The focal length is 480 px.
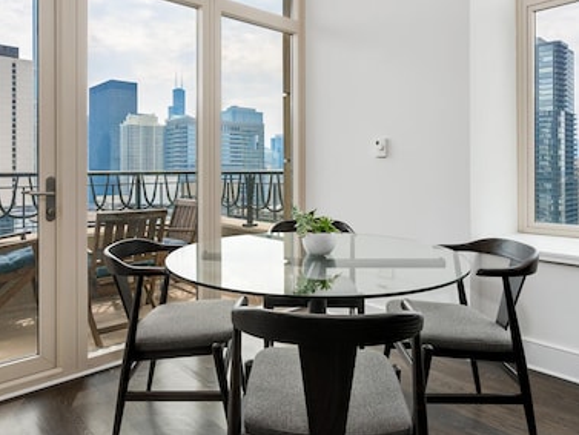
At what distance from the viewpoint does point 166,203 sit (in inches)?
120

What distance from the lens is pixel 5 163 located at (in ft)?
7.81

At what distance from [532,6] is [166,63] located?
7.74ft

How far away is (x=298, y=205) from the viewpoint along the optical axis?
3978 millimetres

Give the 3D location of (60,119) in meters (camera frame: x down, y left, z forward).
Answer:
(-0.53, 1.22, 2.51)

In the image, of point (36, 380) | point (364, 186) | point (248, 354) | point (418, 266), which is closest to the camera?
point (418, 266)

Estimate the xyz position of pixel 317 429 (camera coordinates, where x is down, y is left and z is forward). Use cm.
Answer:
(50, -6, 117)

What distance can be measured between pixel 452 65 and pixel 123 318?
252 cm

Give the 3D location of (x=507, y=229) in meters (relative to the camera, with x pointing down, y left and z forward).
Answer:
(0.08, -1.41, 3.20)

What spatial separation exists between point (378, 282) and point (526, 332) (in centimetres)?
155

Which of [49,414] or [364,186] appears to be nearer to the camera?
[49,414]

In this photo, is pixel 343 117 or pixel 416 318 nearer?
pixel 416 318

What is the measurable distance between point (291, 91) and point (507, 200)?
182 cm

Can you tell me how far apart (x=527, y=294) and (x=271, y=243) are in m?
1.50

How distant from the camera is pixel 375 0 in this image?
337 centimetres

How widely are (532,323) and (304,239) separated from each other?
4.96 feet

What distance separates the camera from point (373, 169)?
347 cm

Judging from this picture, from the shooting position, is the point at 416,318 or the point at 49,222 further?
the point at 49,222

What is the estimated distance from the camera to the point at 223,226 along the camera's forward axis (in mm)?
3369

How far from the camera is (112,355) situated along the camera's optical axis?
110 inches

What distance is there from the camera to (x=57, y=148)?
2526 mm

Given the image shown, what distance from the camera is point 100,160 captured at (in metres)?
2.73

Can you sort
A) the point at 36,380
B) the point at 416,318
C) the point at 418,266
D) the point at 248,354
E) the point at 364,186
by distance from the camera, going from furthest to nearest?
the point at 364,186
the point at 248,354
the point at 36,380
the point at 418,266
the point at 416,318
